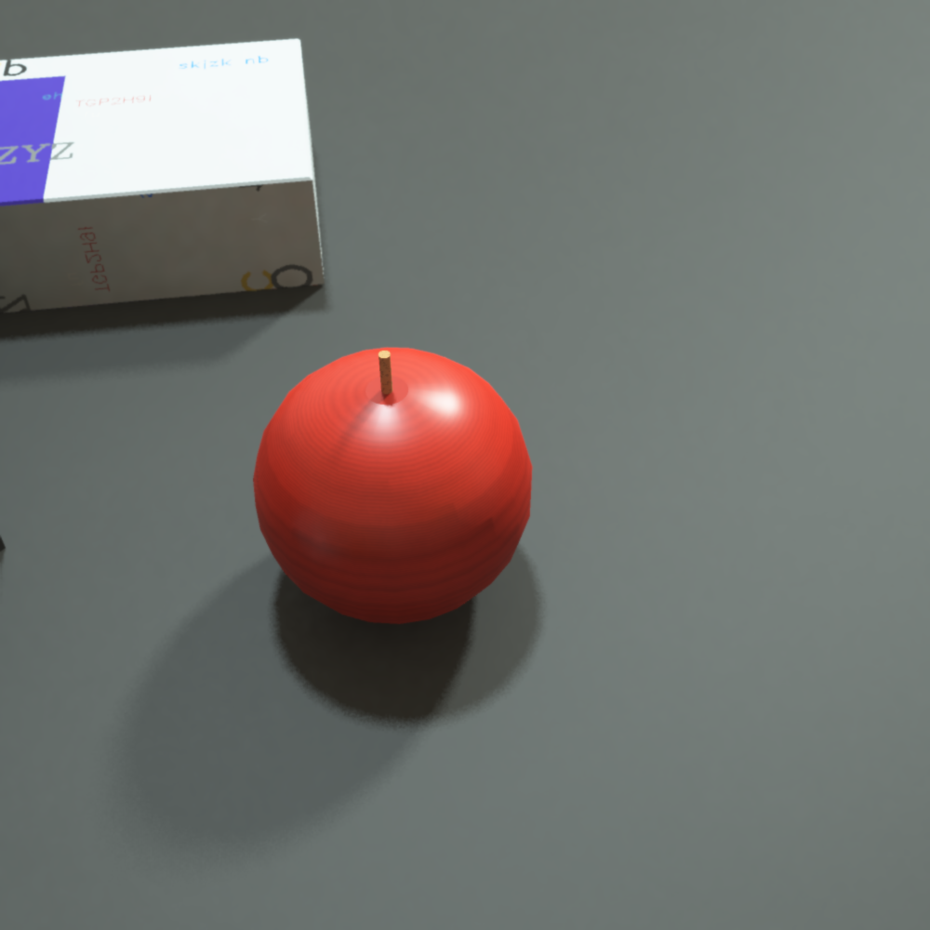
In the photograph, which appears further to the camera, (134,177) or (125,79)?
(125,79)

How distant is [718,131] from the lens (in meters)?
0.45

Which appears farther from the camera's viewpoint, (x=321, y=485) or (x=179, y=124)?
(x=179, y=124)

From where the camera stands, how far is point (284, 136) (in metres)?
0.37

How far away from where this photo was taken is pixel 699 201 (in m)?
0.42

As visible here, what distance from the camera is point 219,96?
390mm

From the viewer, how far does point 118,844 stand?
0.25 meters

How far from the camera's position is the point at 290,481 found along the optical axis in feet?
0.85

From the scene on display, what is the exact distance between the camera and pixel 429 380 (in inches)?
10.50

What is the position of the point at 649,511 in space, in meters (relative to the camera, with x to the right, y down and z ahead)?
(0.048, 0.012, 0.317)

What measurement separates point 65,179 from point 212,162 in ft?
0.14

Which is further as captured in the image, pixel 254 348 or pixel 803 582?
pixel 254 348

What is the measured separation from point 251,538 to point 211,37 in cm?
27.5

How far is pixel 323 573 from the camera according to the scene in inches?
10.32

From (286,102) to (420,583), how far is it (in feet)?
0.64

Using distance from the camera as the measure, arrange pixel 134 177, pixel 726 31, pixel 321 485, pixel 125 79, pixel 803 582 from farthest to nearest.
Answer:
pixel 726 31 > pixel 125 79 > pixel 134 177 > pixel 803 582 > pixel 321 485

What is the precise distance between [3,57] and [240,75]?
0.15 m

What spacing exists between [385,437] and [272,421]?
0.105 feet

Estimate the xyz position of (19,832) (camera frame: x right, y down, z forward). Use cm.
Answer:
(-9.3, 7.7, 25.6)

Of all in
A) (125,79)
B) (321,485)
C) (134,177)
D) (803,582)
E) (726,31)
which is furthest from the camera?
(726,31)

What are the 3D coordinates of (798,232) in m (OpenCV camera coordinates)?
(0.110, -0.077, 0.403)

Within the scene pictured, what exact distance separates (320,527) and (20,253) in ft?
0.54

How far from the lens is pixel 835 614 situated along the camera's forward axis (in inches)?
11.57
